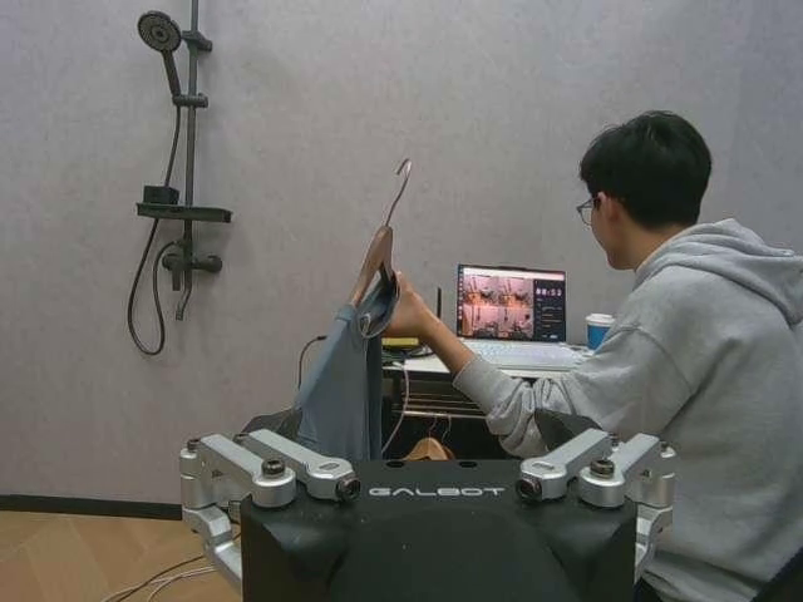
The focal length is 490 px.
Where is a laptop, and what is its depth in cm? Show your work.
Location: (511, 307)
Opposite edges: (457, 315), (565, 319)
Apparent span = sqrt((565 - 457)**2 + (319 - 315)**2) = 108 px
Physical span ~ 34.3 cm
Depth = focal length * physical span / apparent span = 490 * 34.3 / 108 = 155.6 cm
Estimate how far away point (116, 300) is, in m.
1.71
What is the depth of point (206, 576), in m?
1.48
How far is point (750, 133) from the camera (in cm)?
158.7
